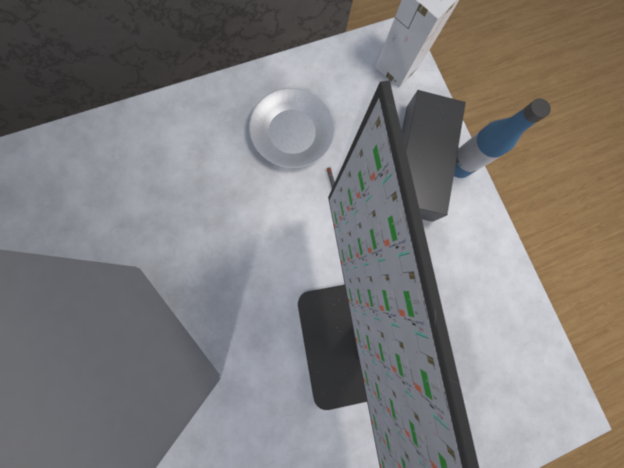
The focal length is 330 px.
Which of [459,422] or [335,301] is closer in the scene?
[459,422]

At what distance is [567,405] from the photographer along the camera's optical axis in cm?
64.4

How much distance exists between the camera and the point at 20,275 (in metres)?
0.324

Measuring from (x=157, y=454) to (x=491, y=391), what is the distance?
1.973 feet

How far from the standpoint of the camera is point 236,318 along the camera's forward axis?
0.625 m

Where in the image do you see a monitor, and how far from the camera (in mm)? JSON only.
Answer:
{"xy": [386, 309], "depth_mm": 325}

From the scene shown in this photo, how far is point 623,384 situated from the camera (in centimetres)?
133.7

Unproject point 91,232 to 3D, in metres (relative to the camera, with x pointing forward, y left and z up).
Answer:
(0.630, 0.424, 0.002)

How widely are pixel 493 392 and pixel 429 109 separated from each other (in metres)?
0.569

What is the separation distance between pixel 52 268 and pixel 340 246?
37.4cm

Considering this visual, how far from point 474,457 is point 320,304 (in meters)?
0.431

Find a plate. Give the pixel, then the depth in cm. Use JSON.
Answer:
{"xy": [292, 127], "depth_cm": 68.9}

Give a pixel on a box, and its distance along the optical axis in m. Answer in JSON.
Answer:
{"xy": [433, 149], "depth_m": 0.637}

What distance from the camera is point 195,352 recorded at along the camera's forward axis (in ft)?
1.891

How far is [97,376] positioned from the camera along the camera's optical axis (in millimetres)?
320

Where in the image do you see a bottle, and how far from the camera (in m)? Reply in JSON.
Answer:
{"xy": [498, 138], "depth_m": 0.549}

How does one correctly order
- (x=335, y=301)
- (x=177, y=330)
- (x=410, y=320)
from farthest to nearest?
(x=335, y=301)
(x=177, y=330)
(x=410, y=320)

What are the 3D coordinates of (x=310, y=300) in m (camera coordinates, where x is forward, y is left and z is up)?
(0.630, 0.004, -0.128)

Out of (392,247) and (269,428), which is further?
(269,428)

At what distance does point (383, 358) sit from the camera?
36.9cm

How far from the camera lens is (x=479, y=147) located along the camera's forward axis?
589 millimetres
